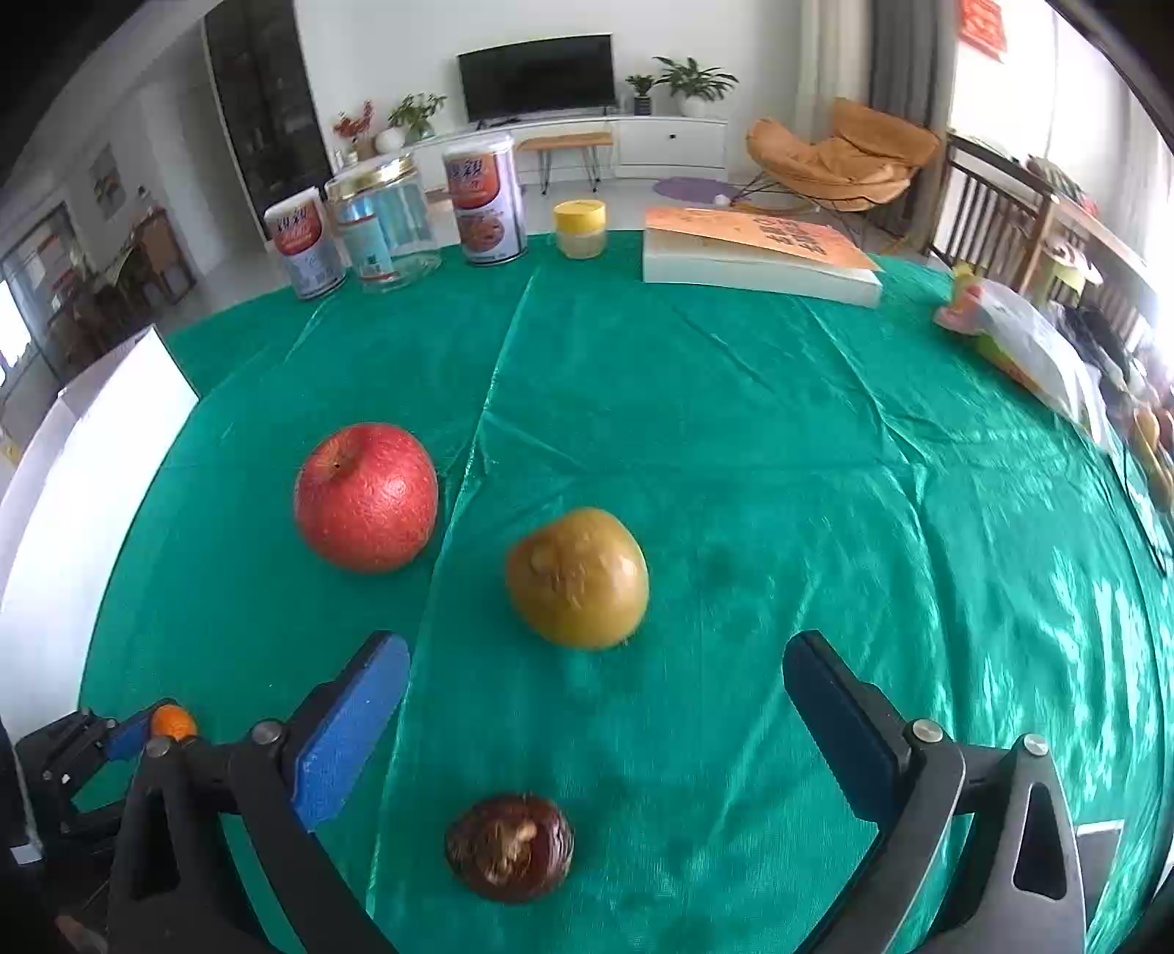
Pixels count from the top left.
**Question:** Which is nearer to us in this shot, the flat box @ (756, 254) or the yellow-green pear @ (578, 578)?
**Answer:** Going with the yellow-green pear.

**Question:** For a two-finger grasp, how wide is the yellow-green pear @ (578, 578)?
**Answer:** I'd say 1.9 inches.

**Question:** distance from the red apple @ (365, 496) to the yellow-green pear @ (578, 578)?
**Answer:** About 3.5 inches.

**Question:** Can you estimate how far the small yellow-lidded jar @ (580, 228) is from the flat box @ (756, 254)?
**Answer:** approx 6.0 inches

